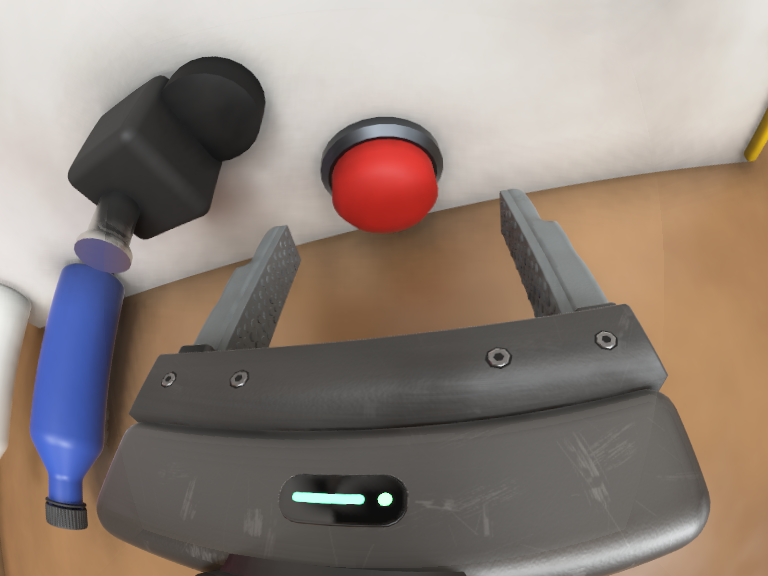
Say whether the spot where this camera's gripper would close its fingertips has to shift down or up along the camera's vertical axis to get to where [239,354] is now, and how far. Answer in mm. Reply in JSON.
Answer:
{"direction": "down", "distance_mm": 41}

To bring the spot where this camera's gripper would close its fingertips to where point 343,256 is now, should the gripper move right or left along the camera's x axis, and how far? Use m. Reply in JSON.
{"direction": "left", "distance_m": 0.030}

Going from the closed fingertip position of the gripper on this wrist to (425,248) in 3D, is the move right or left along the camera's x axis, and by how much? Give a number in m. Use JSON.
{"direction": "right", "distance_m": 0.020}

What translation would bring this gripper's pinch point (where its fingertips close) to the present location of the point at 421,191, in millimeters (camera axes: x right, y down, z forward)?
(13, -17, 8)

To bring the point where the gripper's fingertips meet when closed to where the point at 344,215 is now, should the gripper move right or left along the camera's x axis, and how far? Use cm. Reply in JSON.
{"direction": "left", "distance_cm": 2.3}

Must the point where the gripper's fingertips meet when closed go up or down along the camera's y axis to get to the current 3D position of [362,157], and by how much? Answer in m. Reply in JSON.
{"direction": "up", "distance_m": 0.031}

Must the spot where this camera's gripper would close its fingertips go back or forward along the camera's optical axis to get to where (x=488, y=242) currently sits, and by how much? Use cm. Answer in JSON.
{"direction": "forward", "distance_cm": 5.1}

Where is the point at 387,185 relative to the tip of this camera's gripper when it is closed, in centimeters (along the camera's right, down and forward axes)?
(-0.3, -1.8, 0.1)

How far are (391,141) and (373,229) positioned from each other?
0.046 metres

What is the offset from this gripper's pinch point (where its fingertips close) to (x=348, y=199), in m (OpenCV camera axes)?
(-0.020, -0.014, 0.008)

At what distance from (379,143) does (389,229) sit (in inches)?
1.78

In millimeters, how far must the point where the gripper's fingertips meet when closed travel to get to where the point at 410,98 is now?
59

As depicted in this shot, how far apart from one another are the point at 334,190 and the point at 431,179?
4.5cm

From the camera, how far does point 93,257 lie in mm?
108

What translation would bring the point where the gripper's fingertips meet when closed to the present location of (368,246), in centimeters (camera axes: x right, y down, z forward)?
(-1.4, 0.1, 7.2)

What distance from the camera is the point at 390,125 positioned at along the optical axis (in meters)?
0.150

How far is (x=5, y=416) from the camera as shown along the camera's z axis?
194mm

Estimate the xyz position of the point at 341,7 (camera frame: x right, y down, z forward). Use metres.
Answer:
(-0.016, -0.103, 0.103)

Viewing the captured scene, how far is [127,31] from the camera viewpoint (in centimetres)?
8.9

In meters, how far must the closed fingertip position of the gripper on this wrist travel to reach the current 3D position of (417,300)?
0.060
